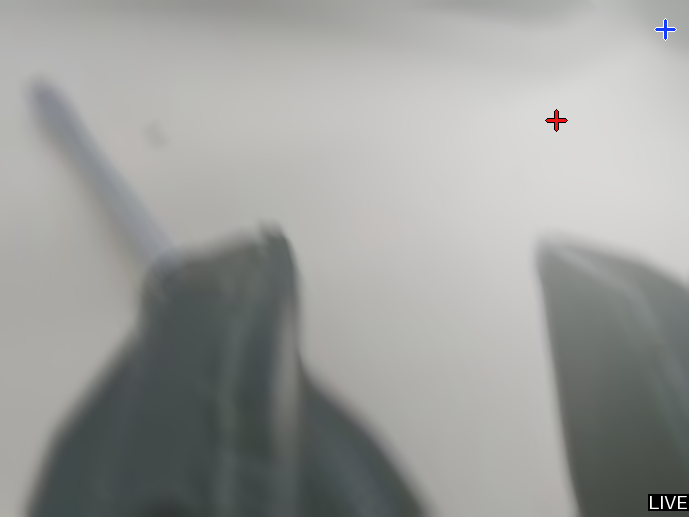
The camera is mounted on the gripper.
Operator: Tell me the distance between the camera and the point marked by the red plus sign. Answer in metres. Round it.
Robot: 0.19
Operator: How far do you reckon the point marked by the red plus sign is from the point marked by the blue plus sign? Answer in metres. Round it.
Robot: 0.04
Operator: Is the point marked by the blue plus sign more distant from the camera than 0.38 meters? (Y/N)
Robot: N
